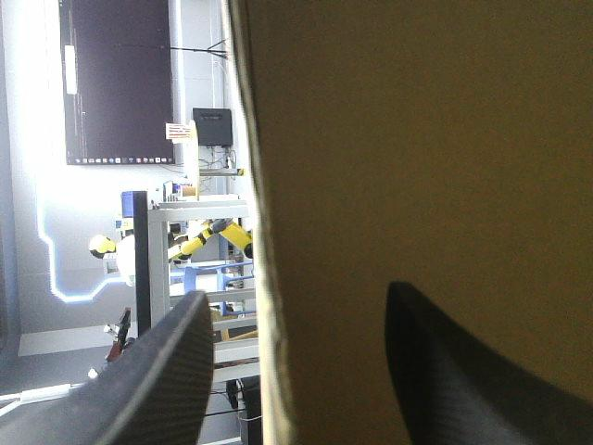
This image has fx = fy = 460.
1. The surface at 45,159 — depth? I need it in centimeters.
About 603.1 centimeters from the camera.
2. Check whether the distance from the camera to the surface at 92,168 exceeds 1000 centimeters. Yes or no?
No
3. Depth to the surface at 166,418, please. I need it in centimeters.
That's 8.3 centimeters.
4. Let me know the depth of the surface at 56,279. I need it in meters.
Depth: 6.238 meters.
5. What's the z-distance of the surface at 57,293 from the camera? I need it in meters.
Roughly 6.257 meters.
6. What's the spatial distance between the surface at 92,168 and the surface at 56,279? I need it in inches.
About 62.1 inches.
